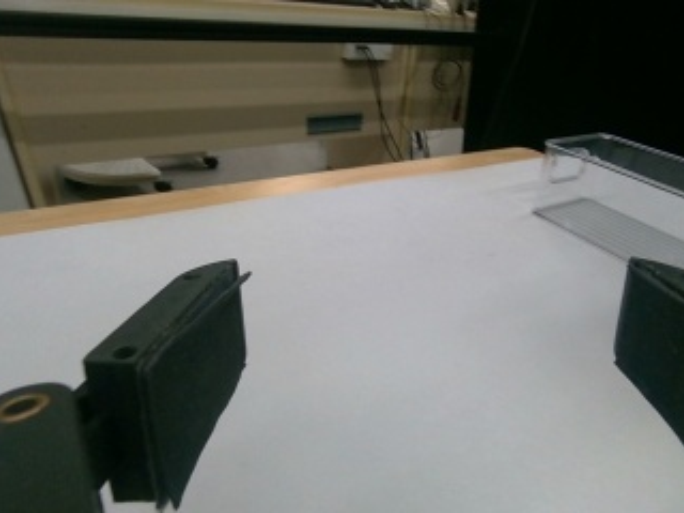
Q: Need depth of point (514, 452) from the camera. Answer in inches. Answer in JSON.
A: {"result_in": 8}
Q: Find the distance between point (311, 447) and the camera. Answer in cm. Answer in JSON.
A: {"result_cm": 22}
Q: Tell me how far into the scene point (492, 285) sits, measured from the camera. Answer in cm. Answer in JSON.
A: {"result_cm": 34}
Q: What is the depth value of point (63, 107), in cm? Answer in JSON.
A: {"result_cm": 126}
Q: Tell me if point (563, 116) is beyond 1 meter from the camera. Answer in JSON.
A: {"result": true}
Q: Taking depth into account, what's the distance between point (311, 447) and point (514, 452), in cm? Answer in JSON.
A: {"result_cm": 10}
